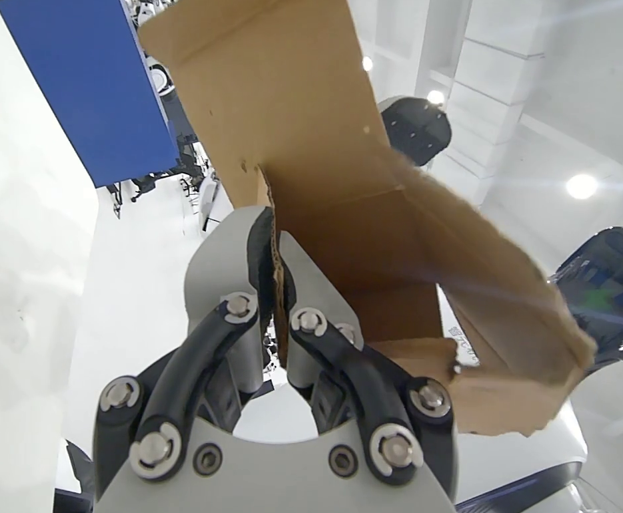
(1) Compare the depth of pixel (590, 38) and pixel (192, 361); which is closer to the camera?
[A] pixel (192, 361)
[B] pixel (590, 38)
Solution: [A] pixel (192, 361)
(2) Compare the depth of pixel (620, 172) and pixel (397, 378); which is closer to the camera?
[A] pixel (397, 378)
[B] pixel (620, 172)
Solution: [A] pixel (397, 378)
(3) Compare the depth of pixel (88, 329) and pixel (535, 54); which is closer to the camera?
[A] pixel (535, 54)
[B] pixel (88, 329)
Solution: [B] pixel (88, 329)
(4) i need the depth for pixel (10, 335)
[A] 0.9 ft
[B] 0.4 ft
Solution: [A] 0.9 ft
